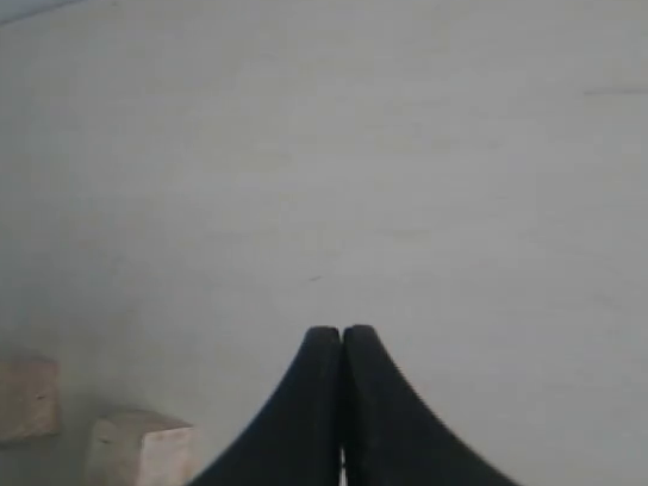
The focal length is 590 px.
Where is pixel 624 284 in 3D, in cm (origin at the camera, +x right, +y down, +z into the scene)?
(12.7, 1.7, 25.0)

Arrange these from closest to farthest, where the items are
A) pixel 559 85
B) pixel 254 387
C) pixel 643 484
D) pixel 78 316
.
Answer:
pixel 643 484
pixel 559 85
pixel 254 387
pixel 78 316

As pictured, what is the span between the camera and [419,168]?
1.009 ft

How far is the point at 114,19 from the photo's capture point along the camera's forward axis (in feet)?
1.49

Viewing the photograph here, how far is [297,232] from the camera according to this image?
1.114 ft

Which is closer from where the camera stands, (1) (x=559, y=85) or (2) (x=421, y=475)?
(2) (x=421, y=475)

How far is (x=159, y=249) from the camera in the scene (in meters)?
0.39

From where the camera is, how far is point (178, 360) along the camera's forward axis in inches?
14.47

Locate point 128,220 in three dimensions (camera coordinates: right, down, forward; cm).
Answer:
(-13.6, -1.6, 41.2)

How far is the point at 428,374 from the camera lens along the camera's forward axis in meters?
0.29

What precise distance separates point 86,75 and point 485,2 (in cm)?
31.6

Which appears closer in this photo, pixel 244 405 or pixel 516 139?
pixel 516 139

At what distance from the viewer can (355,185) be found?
1.067ft

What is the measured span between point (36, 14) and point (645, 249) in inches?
19.90

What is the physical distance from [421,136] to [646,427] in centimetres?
16.7

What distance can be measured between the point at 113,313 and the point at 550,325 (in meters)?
0.28

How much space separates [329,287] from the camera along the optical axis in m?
0.32

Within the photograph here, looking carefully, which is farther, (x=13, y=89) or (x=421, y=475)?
(x=13, y=89)

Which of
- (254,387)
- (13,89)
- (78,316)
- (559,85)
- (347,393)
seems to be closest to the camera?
(347,393)

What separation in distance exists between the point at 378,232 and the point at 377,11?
133 mm

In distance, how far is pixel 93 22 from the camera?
1.536 feet

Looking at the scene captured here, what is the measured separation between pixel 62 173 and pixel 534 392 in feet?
1.22

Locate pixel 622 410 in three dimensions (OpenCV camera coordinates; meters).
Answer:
(0.121, 0.067, 0.242)
